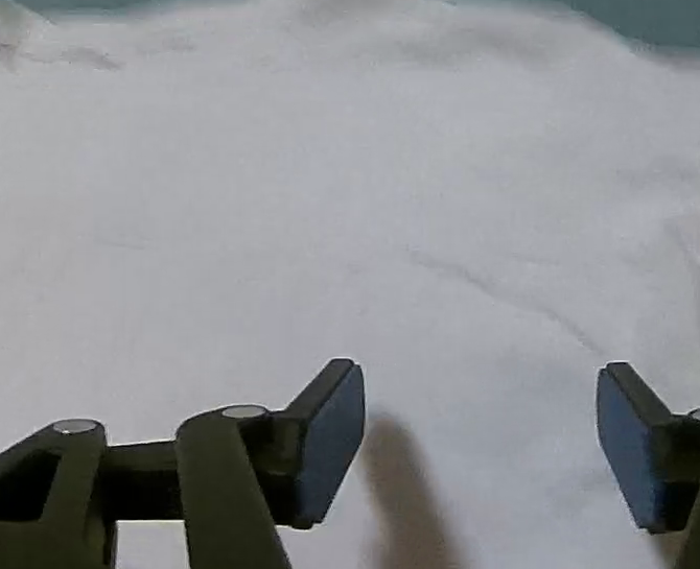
The depth of the spot at pixel column 406, row 264 is 202mm.
When the spot at pixel column 576, row 412 and the spot at pixel column 350, row 48 are compared by distance to the camera, the closer is the spot at pixel column 576, row 412.
Relative to the camera, the spot at pixel column 219, row 268 sits at a depth of 221mm.
The spot at pixel column 684, row 388 sits 161mm from the camera.
Comparing the spot at pixel column 402, row 62 with the spot at pixel column 499, row 219, the nearer to the camera is the spot at pixel column 499, row 219.
The distance from the spot at pixel column 499, row 219 to the spot at pixel column 576, row 412 is 56mm.
